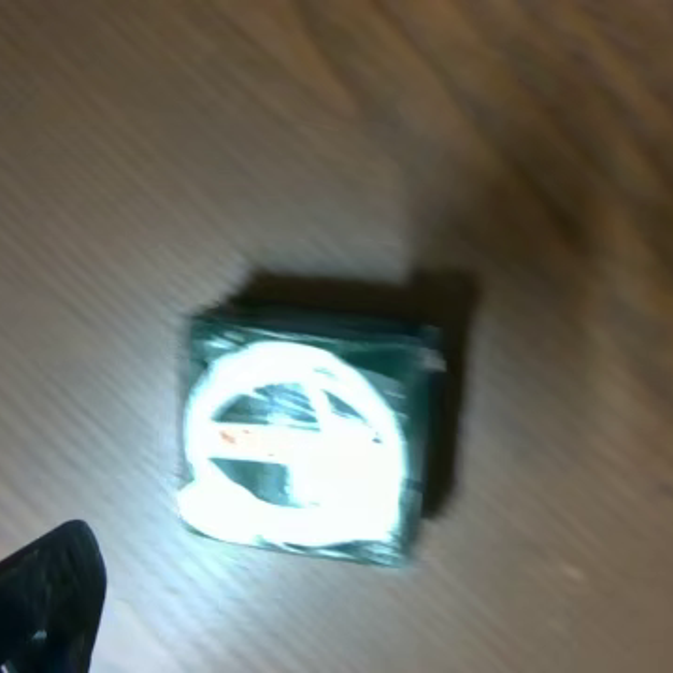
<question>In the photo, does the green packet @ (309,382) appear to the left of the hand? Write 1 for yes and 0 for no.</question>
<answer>1</answer>
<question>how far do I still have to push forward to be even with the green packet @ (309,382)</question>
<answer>Roughly 0.058 meters.</answer>
